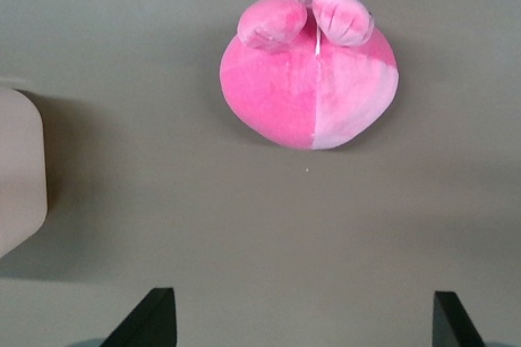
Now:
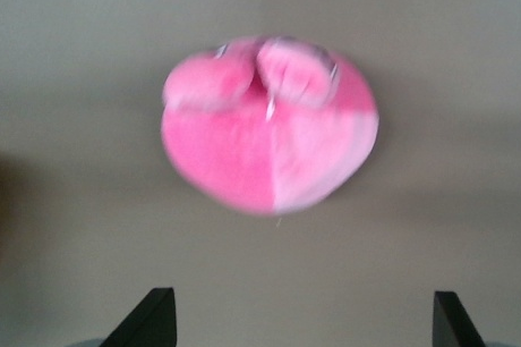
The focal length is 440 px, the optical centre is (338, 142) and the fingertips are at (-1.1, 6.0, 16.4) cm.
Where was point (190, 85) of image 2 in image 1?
[262, 19]
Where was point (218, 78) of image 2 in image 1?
[283, 14]
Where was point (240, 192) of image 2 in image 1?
[286, 121]
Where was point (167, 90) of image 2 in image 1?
[240, 25]
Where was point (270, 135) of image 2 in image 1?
[317, 68]
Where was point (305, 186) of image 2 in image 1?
[340, 119]
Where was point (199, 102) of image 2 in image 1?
[267, 33]
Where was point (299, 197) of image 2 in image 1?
[334, 130]
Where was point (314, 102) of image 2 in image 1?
[354, 40]
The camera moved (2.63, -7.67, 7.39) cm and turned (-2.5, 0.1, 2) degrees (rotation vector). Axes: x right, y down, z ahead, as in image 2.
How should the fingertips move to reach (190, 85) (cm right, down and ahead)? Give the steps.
In image 1: (262, 19)
Lens distortion: small
With the camera's turn undone = (262, 19) rotated by (2.5, -0.1, -2) degrees = (256, 1)
Parallax in y = 1 − 85 = -84 px
Pixels from centre = 1 − 142 = -141 px
Depth = (focal length × move down − pixels from centre × move ahead) / parallax = (440 × (-7.67) − (-141) × 7.39) / (-84) = (-3374.8 − (-1041.99)) / (-84) = -2332.81 / (-84) = 27.8 cm
Right of the camera = (x − centre x) × depth / focal length = (190 − 338) × 27.8 / 440 = -9.4 cm
Down from the camera = (y − centre y) × depth / focal length = (85 − 142) × 27.8 / 440 = -3.6 cm
Offset = (right, down, depth) − fingertips = (-9.4, -3.6, 27.8) − (-1.1, 6.0, 16.4) = (-8.3, -9.6, 11.4) cm
Is that point where the fingertips would close? no
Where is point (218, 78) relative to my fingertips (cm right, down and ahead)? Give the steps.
In image 1: (283, 14)
Lens distortion: small
With the camera's turn undone = (283, 14) rotated by (2.5, -0.1, -2) degrees = (277, -5)
Parallax in y = -5 − 78 = -83 px
Pixels from centre = -5 − 142 = -147 px
Depth = (focal length × move down − pixels from centre × move ahead) / parallax = (440 × (-7.67) − (-147) × 7.39) / (-83) = (-3374.8 − (-1086.33)) / (-83) = -2288.47 / (-83) = 27.6 cm
Right of the camera = (x − centre x) × depth / focal length = (218 − 338) × 27.6 / 440 = -7.5 cm
Down from the camera = (y − centre y) × depth / focal length = (78 − 142) × 27.6 / 440 = -4.0 cm
Offset = (right, down, depth) − fingertips = (-7.5, -4.0, 27.6) − (-1.1, 6.0, 16.4) = (-6.4, -10.0, 11.2) cm
Is that point where the fingertips would close? no
